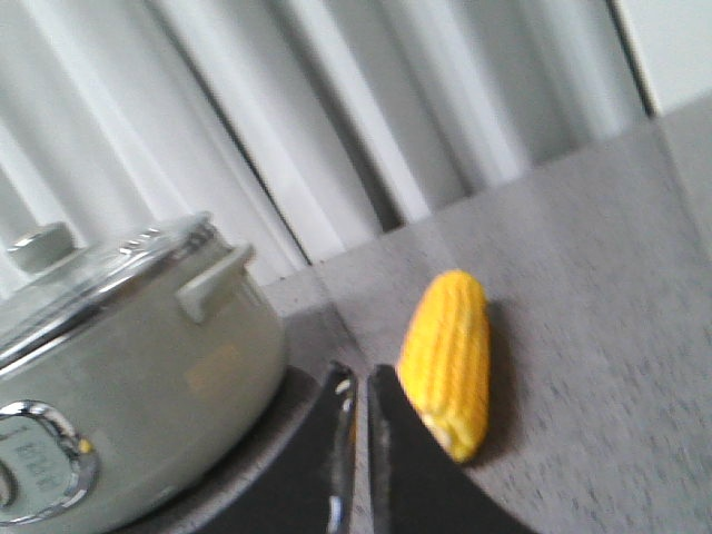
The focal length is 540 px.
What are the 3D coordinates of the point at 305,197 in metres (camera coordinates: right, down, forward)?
(-0.073, -0.077, 0.723)

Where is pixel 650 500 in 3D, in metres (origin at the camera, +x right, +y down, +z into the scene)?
(0.110, 0.093, 0.208)

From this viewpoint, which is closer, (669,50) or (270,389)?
(270,389)

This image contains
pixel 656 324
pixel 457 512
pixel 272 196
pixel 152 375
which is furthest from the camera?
pixel 272 196

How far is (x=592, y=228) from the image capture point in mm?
436

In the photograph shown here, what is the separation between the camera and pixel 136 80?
69.0 cm

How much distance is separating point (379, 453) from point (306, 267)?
0.67 metres

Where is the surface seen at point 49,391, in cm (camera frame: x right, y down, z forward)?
(-18.2, 7.9, 32.1)

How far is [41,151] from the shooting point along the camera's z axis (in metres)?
0.78

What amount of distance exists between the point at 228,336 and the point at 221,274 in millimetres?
49

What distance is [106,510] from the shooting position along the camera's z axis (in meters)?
0.34

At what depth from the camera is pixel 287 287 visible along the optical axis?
697 mm

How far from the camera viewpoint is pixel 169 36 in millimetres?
693

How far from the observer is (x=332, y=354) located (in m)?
0.46

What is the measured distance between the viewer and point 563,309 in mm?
352

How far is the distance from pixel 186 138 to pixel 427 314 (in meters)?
0.50

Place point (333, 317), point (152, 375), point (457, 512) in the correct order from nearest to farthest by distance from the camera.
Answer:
1. point (457, 512)
2. point (152, 375)
3. point (333, 317)

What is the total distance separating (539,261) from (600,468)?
8.60 inches

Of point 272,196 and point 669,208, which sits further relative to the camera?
point 272,196

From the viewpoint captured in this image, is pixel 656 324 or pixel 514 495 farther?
pixel 656 324

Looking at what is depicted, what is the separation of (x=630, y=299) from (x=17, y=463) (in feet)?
1.23

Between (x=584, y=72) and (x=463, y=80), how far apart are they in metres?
0.14

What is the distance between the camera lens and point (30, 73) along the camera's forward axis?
759 millimetres
